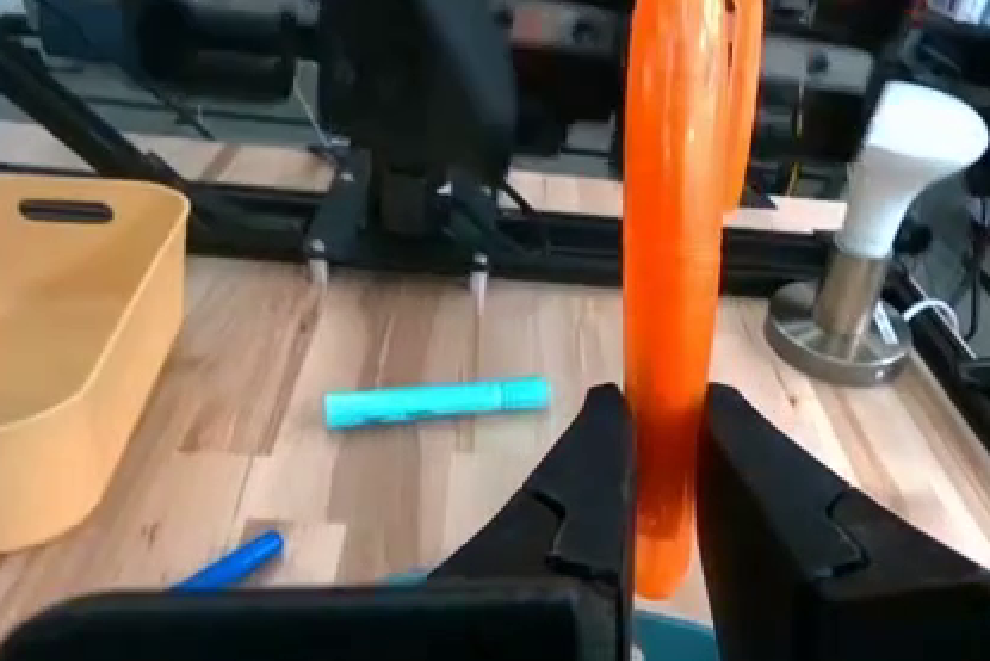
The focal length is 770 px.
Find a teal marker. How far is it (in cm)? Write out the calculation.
Position in the image: (509, 394)
Edge pixels: (324, 412), (550, 393)
Span in the image = √((550 − 324)² + (412 − 393)²) = 227 px
Physical span ≈ 12.1 cm
Distance from the camera = focal length × physical span ÷ span in the image = 770 × 12.1 ÷ 227 = 41.0 cm
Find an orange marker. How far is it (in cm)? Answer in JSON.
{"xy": [693, 48], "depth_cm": 8.4}
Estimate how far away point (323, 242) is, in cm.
52.1
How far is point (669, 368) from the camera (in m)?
0.10
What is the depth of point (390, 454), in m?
0.40
